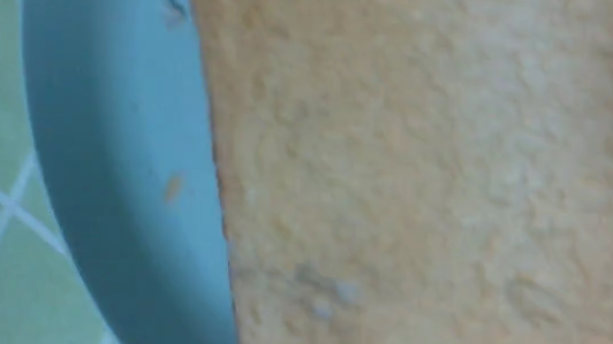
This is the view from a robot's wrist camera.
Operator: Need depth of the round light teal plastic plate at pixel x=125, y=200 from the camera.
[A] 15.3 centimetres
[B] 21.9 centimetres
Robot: [B]
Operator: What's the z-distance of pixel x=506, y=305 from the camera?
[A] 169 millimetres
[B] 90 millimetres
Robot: [A]
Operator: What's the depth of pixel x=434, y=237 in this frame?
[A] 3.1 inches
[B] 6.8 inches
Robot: [B]
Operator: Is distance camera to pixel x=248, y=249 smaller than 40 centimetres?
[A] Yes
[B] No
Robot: [A]
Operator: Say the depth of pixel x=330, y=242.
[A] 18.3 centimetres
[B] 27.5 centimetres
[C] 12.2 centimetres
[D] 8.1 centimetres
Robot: [A]
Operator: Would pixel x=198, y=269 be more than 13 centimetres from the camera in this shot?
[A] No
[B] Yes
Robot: [B]
